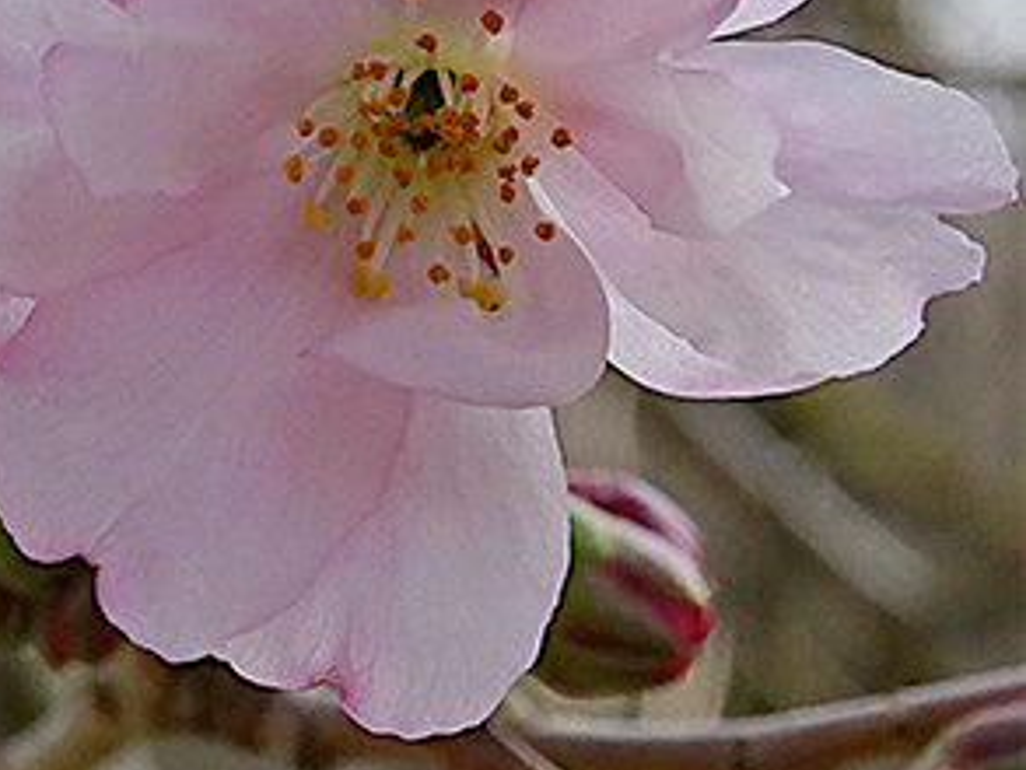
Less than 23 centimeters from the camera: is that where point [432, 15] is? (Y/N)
Y

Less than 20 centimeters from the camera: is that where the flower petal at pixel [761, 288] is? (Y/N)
Y

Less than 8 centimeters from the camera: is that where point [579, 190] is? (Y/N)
N

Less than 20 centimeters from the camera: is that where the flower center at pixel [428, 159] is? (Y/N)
Y

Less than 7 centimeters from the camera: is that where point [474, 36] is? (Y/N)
N

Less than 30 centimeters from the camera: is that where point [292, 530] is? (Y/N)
Y

